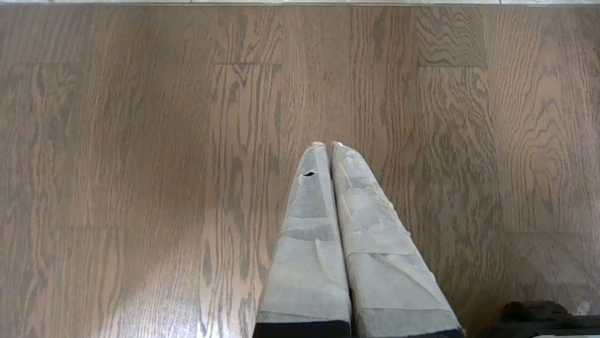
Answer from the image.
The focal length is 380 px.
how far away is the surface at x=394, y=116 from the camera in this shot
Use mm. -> around 714 millimetres
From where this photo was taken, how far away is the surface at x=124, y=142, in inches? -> around 27.6 inches
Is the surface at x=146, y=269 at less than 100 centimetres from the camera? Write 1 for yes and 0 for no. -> 1
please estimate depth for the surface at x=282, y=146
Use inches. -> around 27.6 inches
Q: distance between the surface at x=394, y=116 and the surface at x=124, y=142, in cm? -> around 49.9 centimetres
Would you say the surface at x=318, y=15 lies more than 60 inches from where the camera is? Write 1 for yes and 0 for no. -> 0
